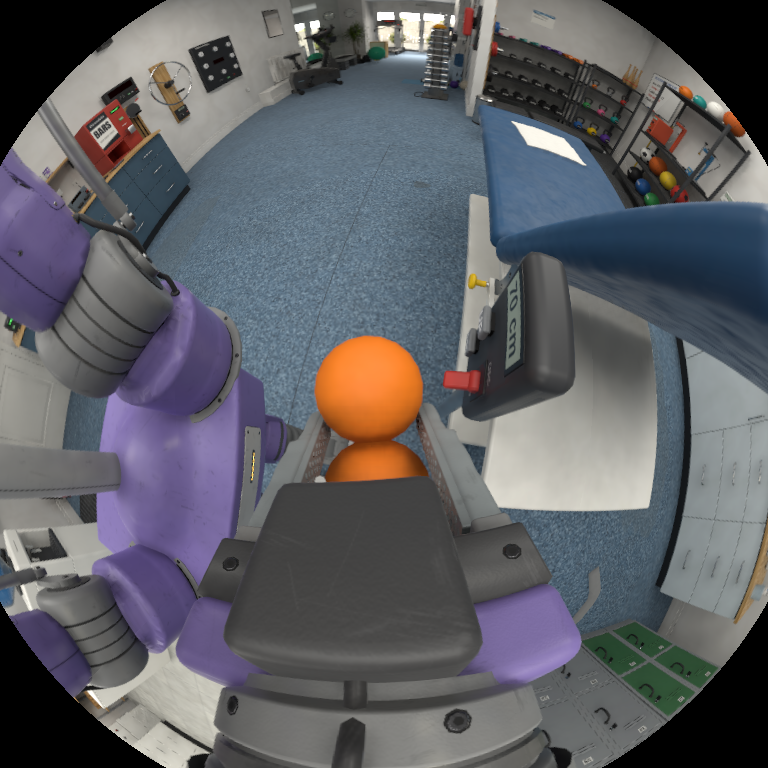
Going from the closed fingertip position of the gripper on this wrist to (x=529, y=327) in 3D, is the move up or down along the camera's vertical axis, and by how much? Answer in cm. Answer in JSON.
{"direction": "up", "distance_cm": 5.5}

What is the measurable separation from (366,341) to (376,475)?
6.6cm

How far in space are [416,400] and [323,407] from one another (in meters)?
0.047

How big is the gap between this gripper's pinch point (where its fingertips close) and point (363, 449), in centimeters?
3.7

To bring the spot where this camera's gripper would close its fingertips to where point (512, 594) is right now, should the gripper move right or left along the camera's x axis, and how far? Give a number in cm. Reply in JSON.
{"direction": "right", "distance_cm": 3.3}

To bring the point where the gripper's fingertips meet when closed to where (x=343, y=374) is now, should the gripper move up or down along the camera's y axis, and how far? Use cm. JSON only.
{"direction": "up", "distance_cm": 2.7}

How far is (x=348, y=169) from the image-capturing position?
1.572 meters

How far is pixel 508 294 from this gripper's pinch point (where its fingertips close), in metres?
0.130

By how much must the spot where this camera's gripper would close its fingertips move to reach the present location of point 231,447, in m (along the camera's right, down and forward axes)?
(-0.176, 0.054, 0.111)

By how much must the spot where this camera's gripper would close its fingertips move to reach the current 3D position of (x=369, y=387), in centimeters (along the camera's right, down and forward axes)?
(0.1, -2.1, -4.6)

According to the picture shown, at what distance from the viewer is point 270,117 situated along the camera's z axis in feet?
6.940

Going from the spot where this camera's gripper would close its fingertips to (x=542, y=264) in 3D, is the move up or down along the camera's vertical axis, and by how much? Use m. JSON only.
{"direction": "up", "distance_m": 0.099}

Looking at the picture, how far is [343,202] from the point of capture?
1.464m

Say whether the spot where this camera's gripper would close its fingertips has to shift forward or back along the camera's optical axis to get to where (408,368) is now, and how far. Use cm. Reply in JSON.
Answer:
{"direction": "back", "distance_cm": 3.5}

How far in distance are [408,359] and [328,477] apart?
7.4cm

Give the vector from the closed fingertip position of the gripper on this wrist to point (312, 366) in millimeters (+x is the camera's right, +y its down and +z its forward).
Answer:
(-323, -103, 1032)

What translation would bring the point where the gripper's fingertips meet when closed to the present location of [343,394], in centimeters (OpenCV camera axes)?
(-1.2, -1.8, -4.4)

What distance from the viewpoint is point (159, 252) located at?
1.512m

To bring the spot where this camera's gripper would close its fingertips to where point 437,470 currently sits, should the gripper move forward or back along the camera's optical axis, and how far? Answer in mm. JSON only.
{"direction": "back", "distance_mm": 61}

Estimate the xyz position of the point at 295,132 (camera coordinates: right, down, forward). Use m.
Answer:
(-0.964, -2.741, 1.859)
